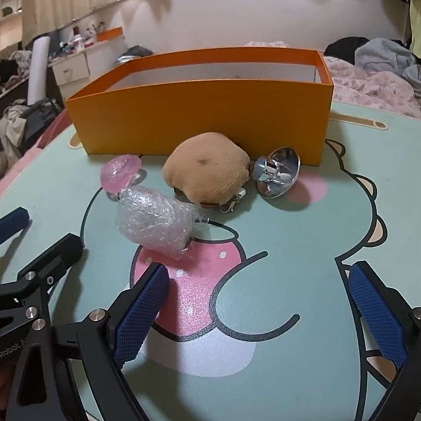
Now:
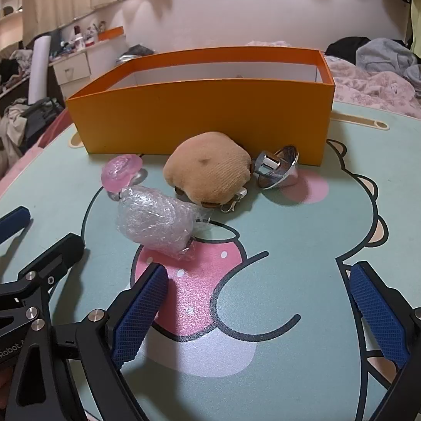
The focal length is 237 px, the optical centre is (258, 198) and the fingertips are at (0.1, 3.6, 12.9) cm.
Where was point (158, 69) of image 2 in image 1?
[157, 70]
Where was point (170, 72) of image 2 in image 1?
[169, 72]
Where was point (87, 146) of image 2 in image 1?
[86, 146]
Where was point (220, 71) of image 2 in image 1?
[219, 72]
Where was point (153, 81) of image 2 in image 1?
[152, 81]
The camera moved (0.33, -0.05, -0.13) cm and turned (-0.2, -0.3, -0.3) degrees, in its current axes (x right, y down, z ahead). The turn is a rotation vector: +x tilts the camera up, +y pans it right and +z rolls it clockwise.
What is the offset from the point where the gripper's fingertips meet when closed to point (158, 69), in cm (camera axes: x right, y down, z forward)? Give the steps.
Match in image 1: (157, 70)
Lens distortion: too large to triangulate
Depth by eye ≈ 24.7 cm
Right of the camera ≈ -12.6 cm
Down from the camera ≈ -16.2 cm
From the fingertips = (right, down, depth) - fingertips = (-12.6, -16.2, 24.7) - (0.1, 3.6, 12.9) = (-12.7, -19.8, 11.8) cm
Would the fingertips close on that exact spot? no
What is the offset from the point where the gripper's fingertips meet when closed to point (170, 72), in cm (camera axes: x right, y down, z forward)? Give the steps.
Match in image 1: (169, 72)
Lens distortion: too large to triangulate
Depth by eye ≈ 24.8 cm
Right of the camera ≈ -10.8 cm
Down from the camera ≈ -15.5 cm
From the fingertips = (right, down, depth) - fingertips = (-10.8, -15.5, 24.8) - (0.1, 3.6, 12.9) = (-10.9, -19.1, 11.9) cm
Would the fingertips close on that exact spot? no
